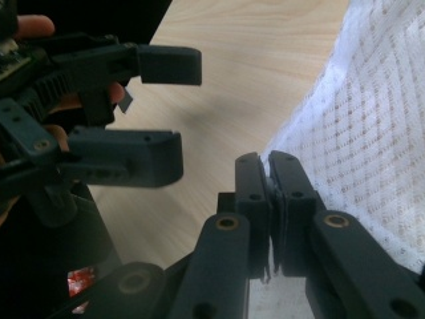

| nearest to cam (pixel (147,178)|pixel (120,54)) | pixel (147,178) |
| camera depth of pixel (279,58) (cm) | 19.2 |
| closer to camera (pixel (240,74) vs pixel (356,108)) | pixel (356,108) |
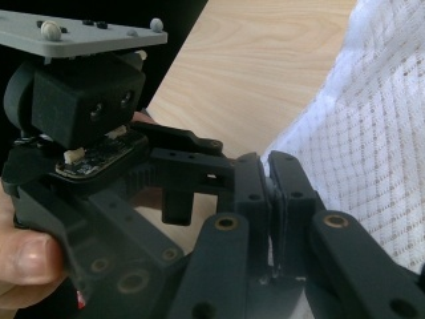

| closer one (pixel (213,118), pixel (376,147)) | pixel (376,147) |
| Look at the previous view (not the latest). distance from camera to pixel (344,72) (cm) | 14.3 |
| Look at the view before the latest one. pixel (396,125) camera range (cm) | 12.2 |
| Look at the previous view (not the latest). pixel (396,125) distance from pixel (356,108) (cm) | 2.2 |
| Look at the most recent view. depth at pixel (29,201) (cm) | 11.7 |
